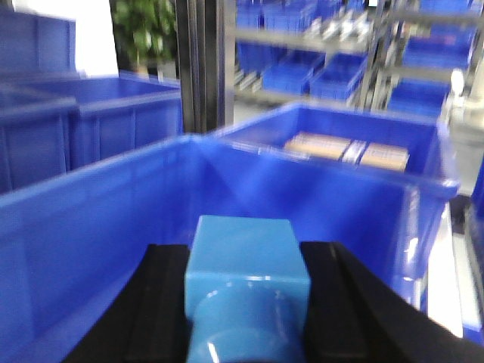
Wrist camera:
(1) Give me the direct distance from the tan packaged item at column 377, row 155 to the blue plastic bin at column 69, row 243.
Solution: About 63.6 cm
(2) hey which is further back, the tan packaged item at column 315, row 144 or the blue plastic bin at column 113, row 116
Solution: The tan packaged item
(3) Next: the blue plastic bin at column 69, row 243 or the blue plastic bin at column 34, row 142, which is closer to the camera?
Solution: The blue plastic bin at column 69, row 243
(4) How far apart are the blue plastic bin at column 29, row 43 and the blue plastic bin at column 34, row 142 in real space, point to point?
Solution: About 55.0 cm
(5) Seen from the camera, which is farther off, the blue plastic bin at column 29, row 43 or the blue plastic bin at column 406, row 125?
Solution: The blue plastic bin at column 29, row 43
